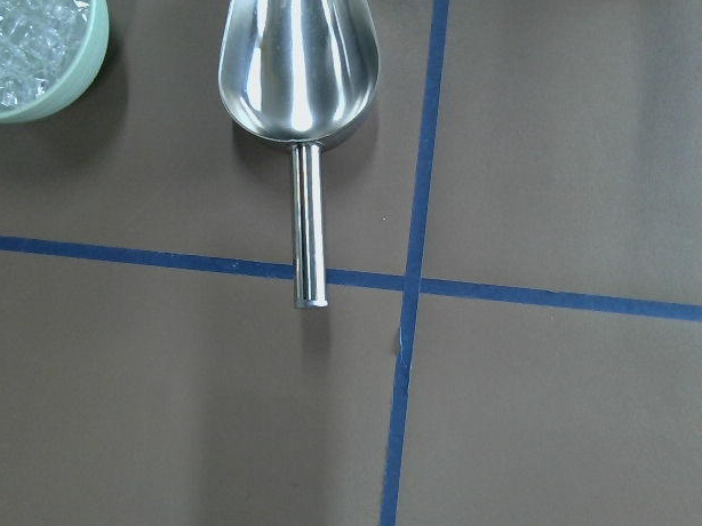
<question>Depth estimate for the spot at pixel (x=640, y=114), please. Tell me briefly.</question>
<answer>Roughly 34.0cm.</answer>
<question>Please compute the straight-line distance between the spot at pixel (x=640, y=114) and the spot at pixel (x=519, y=439). Tell me briefly.</question>
<answer>About 22.2cm apart.</answer>
<question>Estimate depth: the spot at pixel (x=688, y=89). Tell me briefly.</question>
<answer>Roughly 33.9cm from the viewpoint.</answer>
<question>What's the distance from my viewpoint to the spot at pixel (x=172, y=41)? Tell me briefly.</question>
<answer>Around 36.0cm.</answer>
<question>Calculate the distance from the spot at pixel (x=173, y=374) to the spot at pixel (x=172, y=41). Tell me briefly.</question>
<answer>They're about 22.6cm apart.</answer>
<question>please estimate depth for the spot at pixel (x=519, y=439)
Tell me briefly.</question>
<answer>It's roughly 33.9cm from the lens.</answer>
<question>At what distance from the camera does the spot at pixel (x=173, y=374) appear? Tell me briefly.</question>
<answer>Close to 35.3cm.</answer>
<question>The spot at pixel (x=669, y=321) — depth? Tell me briefly.</question>
<answer>33.6cm.</answer>
